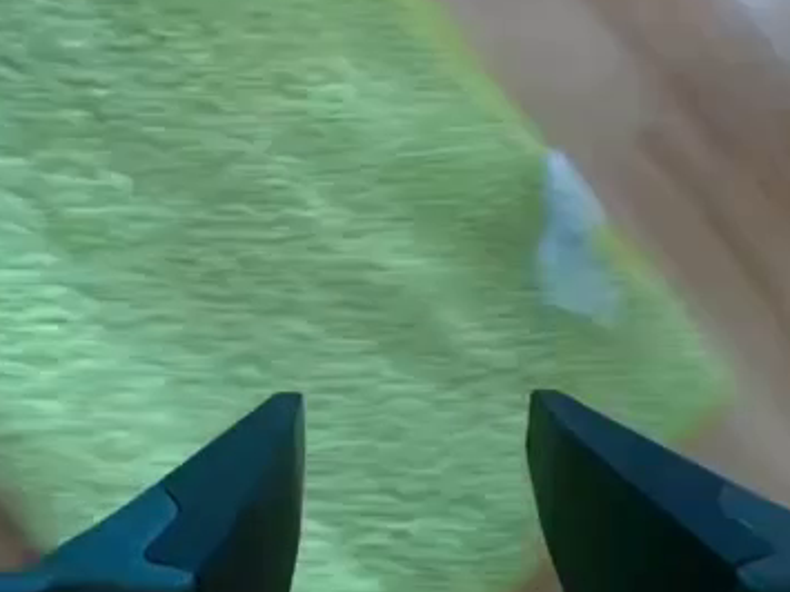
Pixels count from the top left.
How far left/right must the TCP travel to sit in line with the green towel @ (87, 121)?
69 mm to the left.

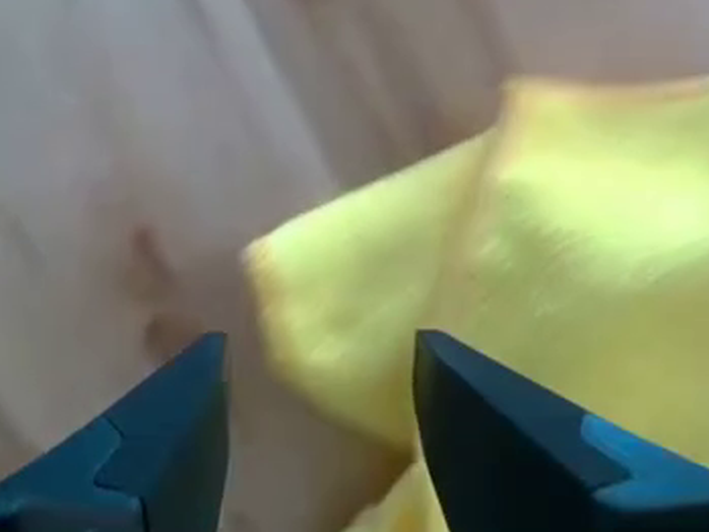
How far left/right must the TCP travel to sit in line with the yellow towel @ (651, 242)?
71 mm to the right.

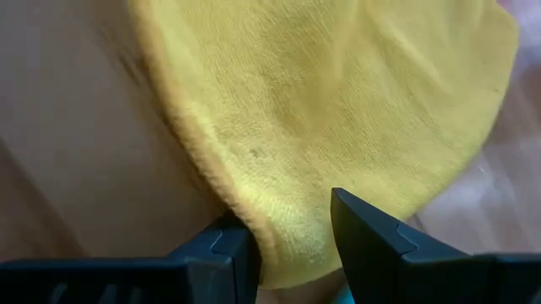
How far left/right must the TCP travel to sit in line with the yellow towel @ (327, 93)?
15 mm to the right.

